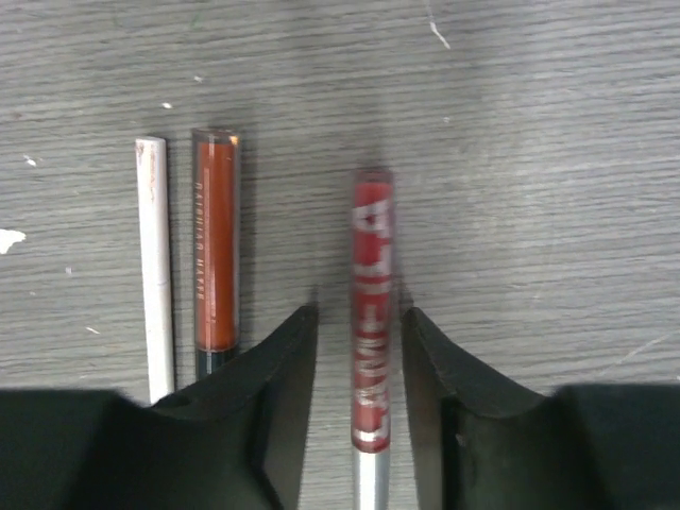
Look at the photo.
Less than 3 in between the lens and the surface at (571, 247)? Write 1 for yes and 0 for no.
0
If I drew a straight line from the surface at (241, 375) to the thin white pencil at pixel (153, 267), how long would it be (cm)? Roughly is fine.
7
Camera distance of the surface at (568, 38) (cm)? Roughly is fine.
12
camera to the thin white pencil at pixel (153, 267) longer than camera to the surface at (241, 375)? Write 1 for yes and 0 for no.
1
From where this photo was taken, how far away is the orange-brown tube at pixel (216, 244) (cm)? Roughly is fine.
13
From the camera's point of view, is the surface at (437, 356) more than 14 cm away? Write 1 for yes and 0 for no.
0
